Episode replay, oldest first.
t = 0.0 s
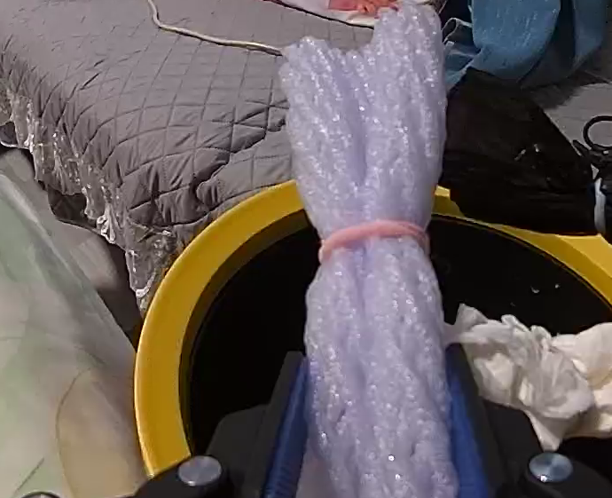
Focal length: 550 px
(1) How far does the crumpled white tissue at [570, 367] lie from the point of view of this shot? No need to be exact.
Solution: 11 centimeters
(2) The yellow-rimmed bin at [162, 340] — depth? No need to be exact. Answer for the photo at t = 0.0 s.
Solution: 22 centimeters
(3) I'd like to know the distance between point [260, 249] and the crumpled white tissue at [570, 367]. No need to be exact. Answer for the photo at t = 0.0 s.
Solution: 19 centimeters
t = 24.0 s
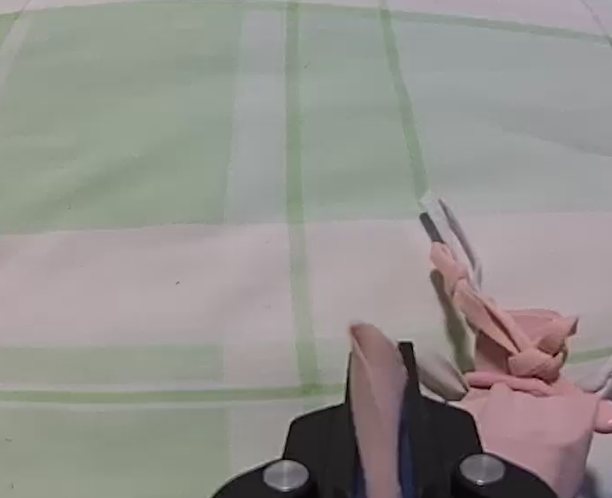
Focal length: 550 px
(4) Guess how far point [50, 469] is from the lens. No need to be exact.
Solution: 11 centimeters
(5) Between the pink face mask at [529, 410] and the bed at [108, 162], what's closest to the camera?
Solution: the pink face mask
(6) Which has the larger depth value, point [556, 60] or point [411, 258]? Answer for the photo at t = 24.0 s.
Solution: point [556, 60]
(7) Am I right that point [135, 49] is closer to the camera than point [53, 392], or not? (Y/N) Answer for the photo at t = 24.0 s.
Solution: N
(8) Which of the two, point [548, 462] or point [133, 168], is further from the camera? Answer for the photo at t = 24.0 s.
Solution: point [133, 168]
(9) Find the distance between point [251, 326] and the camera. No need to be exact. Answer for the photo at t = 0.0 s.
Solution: 28 centimeters
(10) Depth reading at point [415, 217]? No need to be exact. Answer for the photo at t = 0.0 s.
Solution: 13 centimeters
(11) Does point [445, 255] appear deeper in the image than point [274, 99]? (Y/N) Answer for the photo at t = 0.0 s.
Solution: N
